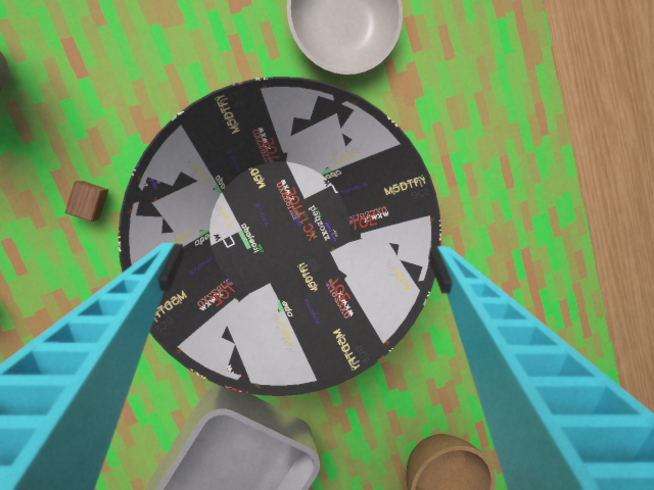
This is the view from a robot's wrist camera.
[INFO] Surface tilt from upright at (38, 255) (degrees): 90
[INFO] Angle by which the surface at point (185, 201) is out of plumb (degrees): 40
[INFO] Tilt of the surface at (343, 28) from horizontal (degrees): 0
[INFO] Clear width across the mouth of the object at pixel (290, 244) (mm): 222
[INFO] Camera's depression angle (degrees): 76
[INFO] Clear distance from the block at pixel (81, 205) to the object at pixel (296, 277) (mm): 53
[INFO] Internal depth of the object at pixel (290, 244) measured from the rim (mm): 64
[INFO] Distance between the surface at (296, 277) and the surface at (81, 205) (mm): 173
